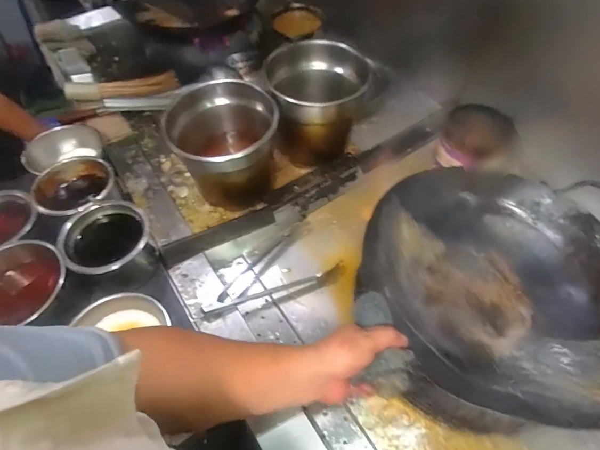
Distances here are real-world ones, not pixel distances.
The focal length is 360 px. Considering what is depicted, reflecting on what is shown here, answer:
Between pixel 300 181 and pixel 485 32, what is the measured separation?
94.4cm

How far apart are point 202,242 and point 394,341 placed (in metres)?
0.477

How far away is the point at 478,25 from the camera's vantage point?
1.250m

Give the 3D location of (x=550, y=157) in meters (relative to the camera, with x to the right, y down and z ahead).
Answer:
(0.920, -0.250, 1.337)

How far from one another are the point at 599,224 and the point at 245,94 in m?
0.719

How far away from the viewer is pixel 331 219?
844 mm

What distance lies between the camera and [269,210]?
32.53 inches

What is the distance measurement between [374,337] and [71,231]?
0.582 m

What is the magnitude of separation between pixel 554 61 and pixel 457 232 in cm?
94.7

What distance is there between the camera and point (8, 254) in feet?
2.147

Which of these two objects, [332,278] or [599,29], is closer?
[332,278]

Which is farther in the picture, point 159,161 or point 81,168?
point 159,161

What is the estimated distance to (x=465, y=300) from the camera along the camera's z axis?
2.200 ft

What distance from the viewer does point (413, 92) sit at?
1.380 meters

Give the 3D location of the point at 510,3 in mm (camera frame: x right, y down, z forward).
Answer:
(687, -720, 1185)

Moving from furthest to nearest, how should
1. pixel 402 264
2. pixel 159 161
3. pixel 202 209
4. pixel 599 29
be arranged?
pixel 599 29 > pixel 159 161 > pixel 202 209 > pixel 402 264

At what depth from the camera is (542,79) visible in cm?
128.7

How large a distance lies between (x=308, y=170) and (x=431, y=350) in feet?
1.760

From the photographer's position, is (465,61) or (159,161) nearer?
(159,161)

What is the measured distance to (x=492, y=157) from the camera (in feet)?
2.751

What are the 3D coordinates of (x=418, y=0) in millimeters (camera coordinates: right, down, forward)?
(393, -747, 1209)

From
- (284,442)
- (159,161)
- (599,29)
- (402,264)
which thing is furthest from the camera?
(599,29)

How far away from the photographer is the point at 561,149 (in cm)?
132.0
